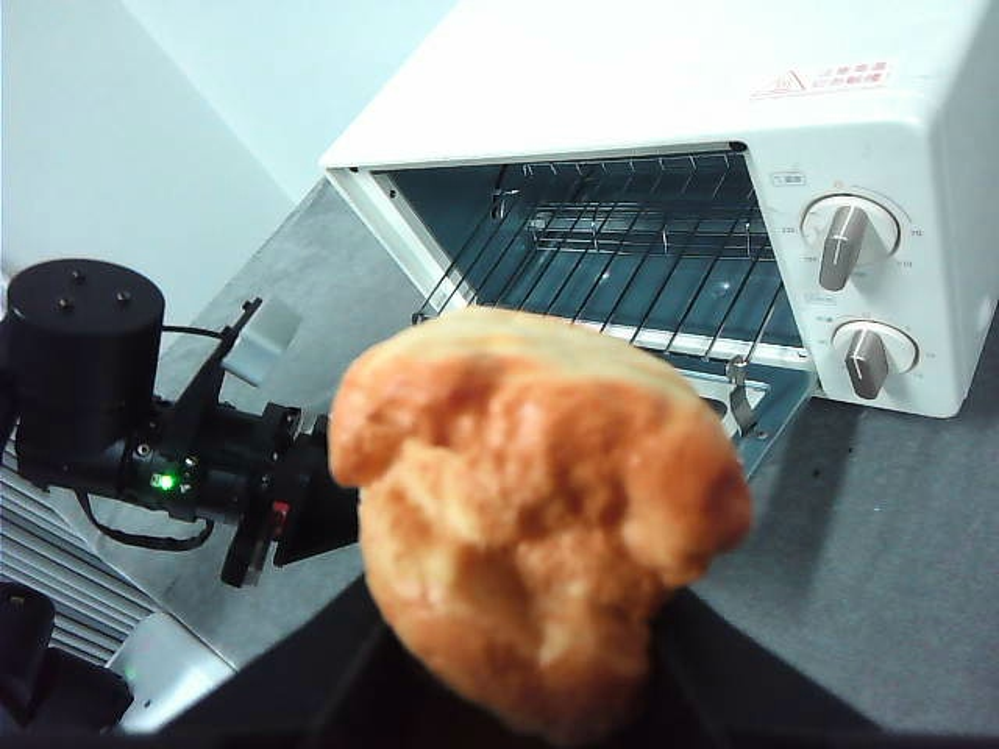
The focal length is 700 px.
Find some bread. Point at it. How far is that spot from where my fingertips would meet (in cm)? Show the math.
Where the fingertips would meet: at (517, 541), depth ≈ 12.3 cm
Bread: at (533, 515), depth ≈ 7.5 cm
Forward = object depth − fingertip depth = 7.5 − 12.3 = -4.8 cm
Right of the fingertips ≈ 0.1 cm
Down from the fingertips ≈ -1.4 cm
Distance = √(forward² + right² + down²) = √((-4.8)² + 0.1² + (-1.4)²) = 5.0 cm
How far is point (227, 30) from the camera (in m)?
1.204
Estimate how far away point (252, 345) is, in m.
0.385
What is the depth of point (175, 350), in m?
0.852
